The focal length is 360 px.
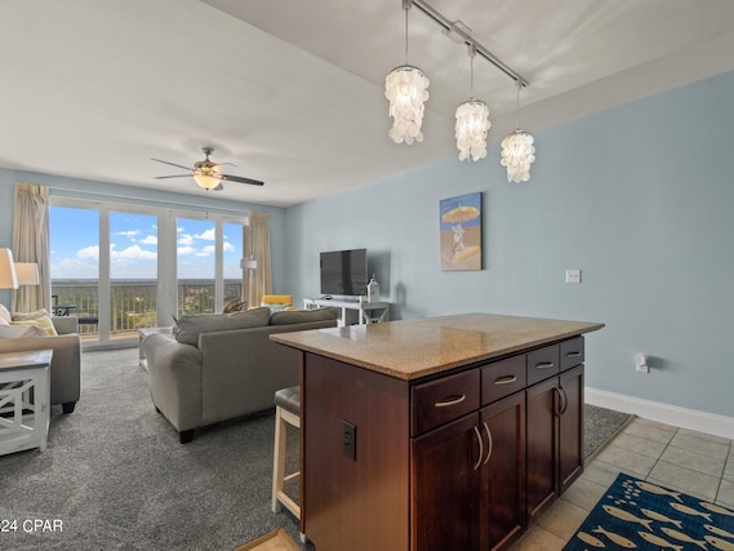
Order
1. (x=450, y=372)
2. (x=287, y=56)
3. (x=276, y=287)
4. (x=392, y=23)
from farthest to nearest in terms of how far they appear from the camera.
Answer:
(x=276, y=287)
(x=287, y=56)
(x=392, y=23)
(x=450, y=372)

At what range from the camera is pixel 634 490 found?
182cm

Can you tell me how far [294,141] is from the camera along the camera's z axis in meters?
3.85

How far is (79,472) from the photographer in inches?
82.6

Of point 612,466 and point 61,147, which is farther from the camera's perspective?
point 61,147

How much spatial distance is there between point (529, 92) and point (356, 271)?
134 inches

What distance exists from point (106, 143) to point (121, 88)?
4.88ft

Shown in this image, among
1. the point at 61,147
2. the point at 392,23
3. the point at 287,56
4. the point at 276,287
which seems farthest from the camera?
the point at 276,287

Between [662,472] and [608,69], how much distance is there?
250 cm

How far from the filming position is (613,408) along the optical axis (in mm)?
2908

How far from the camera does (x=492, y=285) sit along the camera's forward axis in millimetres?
3819

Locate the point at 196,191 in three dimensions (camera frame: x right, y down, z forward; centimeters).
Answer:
(-281, -139, 609)

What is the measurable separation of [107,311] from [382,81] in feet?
18.2

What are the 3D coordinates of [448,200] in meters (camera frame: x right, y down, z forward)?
(0.98, -0.89, 4.24)

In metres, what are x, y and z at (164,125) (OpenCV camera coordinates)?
(-1.88, -1.40, 3.43)

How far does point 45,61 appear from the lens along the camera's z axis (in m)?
2.45

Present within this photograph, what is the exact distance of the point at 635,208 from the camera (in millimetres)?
2791

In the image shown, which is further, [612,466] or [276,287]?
[276,287]

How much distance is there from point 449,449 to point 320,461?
530 mm

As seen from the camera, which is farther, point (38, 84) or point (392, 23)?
point (38, 84)

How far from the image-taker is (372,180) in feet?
17.7

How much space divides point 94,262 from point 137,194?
4.02 ft

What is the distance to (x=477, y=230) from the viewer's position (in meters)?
3.90
